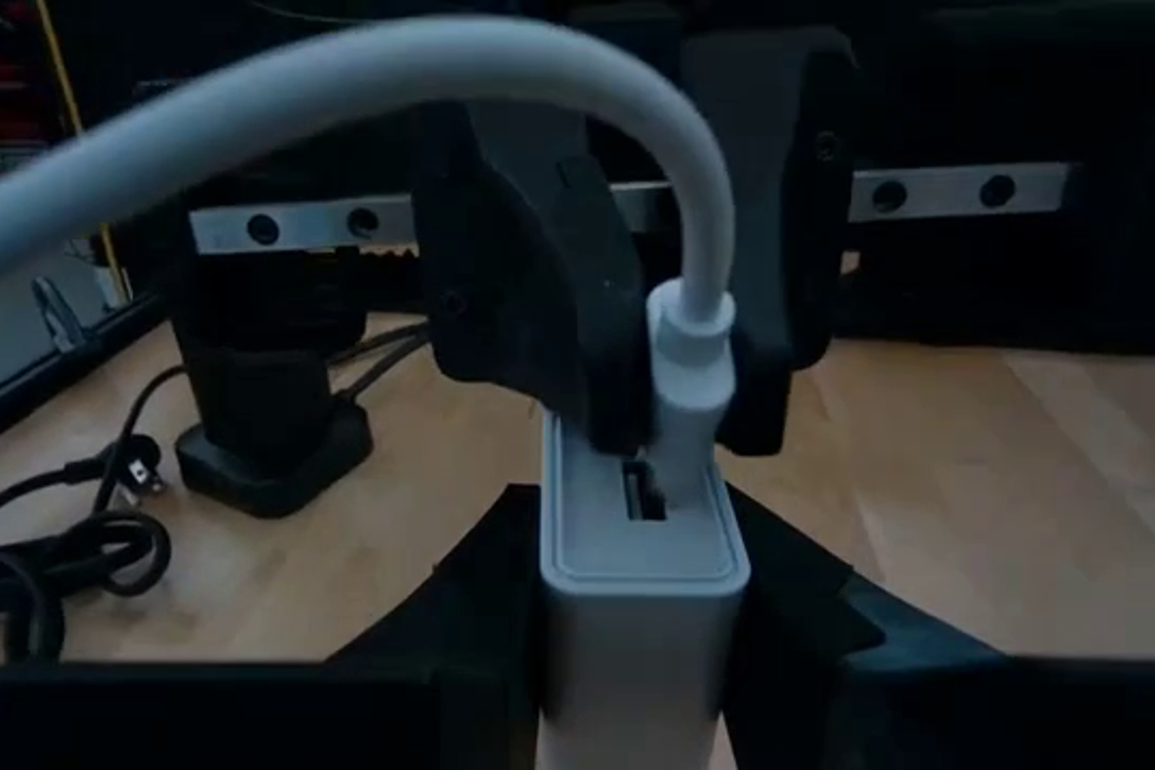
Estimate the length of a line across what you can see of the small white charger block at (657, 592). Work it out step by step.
Real span: about 2.1 cm
Edge pixels: (548, 592), (743, 592)
Span in the image = 743 - 548 = 195 px
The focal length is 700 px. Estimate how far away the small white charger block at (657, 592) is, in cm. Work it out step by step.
Distance from the camera = focal length * real span / span in the image = 700 * 2.1 / 195 = 7.5 cm
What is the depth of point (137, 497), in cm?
33.7
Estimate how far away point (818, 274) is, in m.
0.132
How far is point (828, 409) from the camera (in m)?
0.415
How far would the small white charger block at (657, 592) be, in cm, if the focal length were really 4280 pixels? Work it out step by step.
Distance from the camera = focal length * real span / span in the image = 4280 * 2.1 / 195 = 46.1 cm
